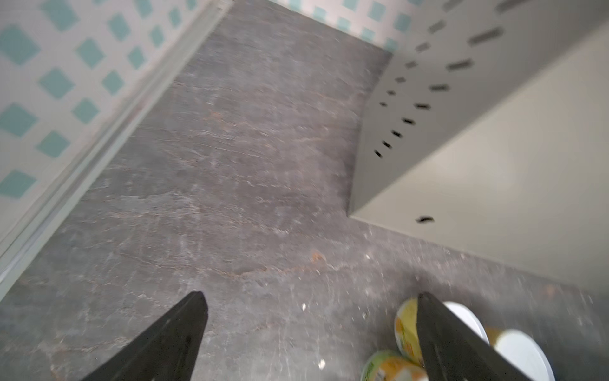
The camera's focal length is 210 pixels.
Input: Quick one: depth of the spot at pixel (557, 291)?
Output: I'd estimate 33.8 cm.
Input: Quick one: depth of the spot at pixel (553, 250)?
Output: I'd estimate 24.8 cm.
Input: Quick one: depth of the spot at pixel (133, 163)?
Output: I'd estimate 29.1 cm.
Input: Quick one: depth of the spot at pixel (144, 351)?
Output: I'd estimate 6.3 cm.
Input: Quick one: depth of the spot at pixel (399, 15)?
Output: I'd estimate 45.0 cm.
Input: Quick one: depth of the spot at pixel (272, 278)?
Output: I'd estimate 27.0 cm.
